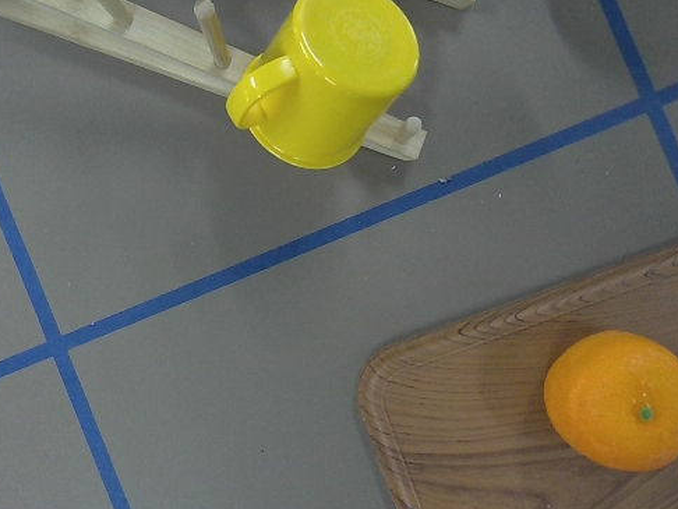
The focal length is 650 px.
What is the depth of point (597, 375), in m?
0.34
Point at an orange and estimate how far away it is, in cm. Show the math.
Pixel: (621, 400)
Opposite edges: (591, 461), (652, 340)
Span in the image = sqrt((652 - 591)^2 + (461 - 340)^2) = 136 px
Real span: about 7.2 cm
Depth = focal length * real span / span in the image = 650 * 7.2 / 136 = 34.4 cm
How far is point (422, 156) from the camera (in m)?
0.40
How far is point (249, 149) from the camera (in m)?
0.41
